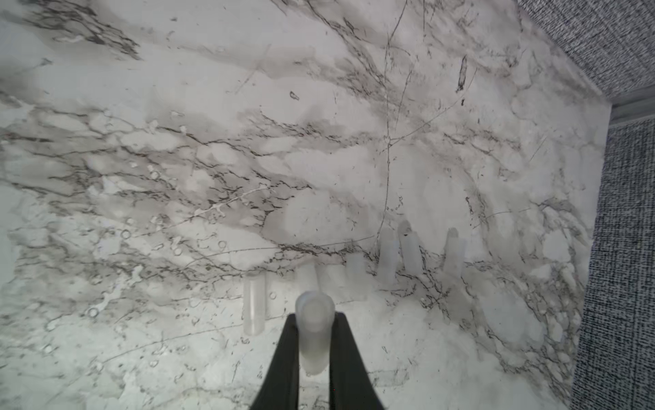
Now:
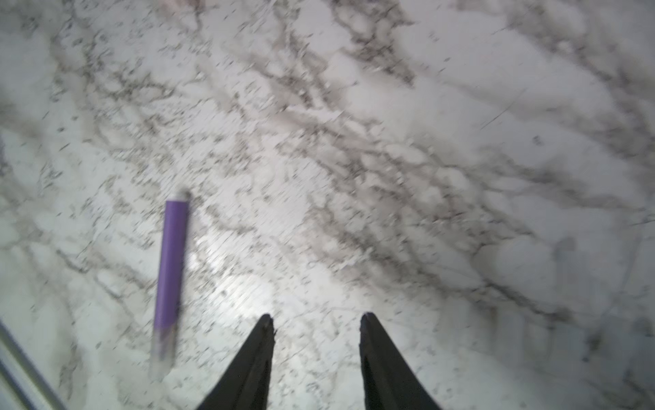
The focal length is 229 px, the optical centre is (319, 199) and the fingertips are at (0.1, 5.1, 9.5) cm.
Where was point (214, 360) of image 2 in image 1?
out of view
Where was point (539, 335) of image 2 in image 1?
[337, 272]
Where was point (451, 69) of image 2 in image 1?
[182, 31]
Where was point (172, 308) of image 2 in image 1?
out of view
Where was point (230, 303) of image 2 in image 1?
out of view
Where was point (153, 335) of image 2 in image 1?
out of view
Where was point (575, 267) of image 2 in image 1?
[350, 201]
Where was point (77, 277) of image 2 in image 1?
out of view
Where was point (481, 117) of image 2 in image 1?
[232, 80]
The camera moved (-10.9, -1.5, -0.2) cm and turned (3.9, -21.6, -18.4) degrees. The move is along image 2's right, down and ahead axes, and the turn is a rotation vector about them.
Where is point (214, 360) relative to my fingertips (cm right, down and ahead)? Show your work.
Same point in image 1: out of view, so can't triangulate
Depth by eye ≈ 18.5 cm
Right of the camera ≈ -8.5 cm
Down from the camera ≈ 12.2 cm
Offset = (right, down, depth) - fingertips = (-8.5, 12.2, 18.5) - (0.1, 5.1, 9.5) = (-8.6, 7.1, 9.0) cm
Is that point where the fingertips would close? no
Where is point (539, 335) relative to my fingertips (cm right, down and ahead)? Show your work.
Same point in image 1: (337, 272)
Lens distortion: small
Without the rotation = (337, 272) rotated by (-3.9, 21.6, 18.4) degrees = (400, 314)
Shift in x = 400 - 539 = -139 px
Pixels from centre = 400 - 319 = 81 px
Depth = (focal length × move right - pixels from centre × move ahead) / shift = (229 × (-10.9) - 81 × (-0.2)) / (-139) = (-2496.1 - (-16.2)) / (-139) = -2479.9 / (-139) = 17.8 cm
Right of the camera ≈ 17.2 cm
Down from the camera ≈ 9.9 cm
Offset = (right, down, depth) - fingertips = (17.2, 9.9, 17.8) - (0.1, 5.1, 9.5) = (17.1, 4.8, 8.3) cm
Is that point where the fingertips would close? no
